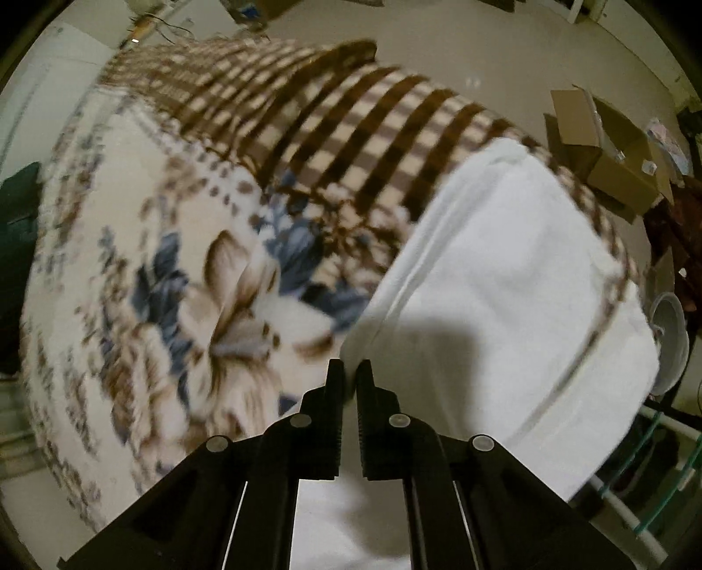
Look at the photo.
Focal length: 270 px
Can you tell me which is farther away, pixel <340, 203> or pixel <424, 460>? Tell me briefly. Pixel <340, 203> is farther.
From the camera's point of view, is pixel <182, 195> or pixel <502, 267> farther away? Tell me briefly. I'd go with pixel <182, 195>.
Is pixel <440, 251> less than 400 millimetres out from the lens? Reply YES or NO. YES
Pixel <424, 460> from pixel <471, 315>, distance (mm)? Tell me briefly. About 115 millimetres apart.
